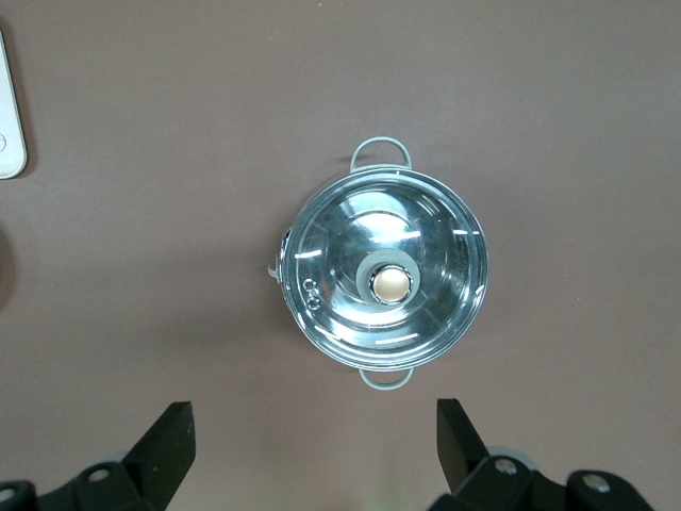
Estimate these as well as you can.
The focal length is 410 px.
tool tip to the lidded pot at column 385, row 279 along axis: 268 millimeters
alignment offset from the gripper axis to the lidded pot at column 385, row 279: 58 millimeters right and 6 millimeters up
